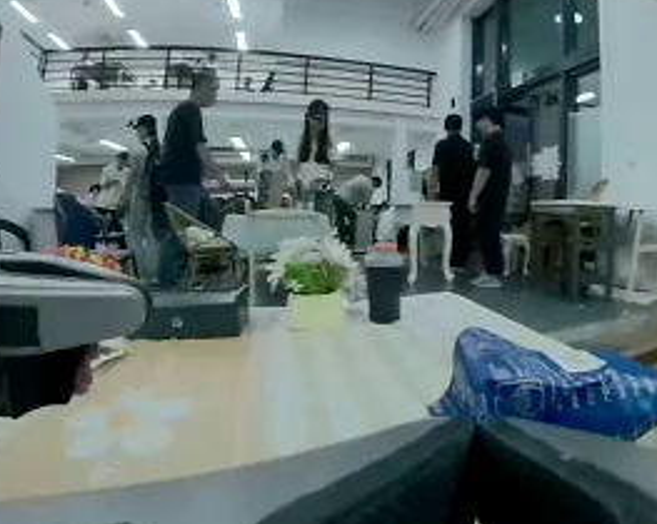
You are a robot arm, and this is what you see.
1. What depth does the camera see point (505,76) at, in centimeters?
505.0 centimeters
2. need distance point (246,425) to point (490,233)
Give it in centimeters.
306.6 centimeters
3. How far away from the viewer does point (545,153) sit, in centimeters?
422.7 centimeters
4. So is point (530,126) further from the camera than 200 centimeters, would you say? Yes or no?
yes
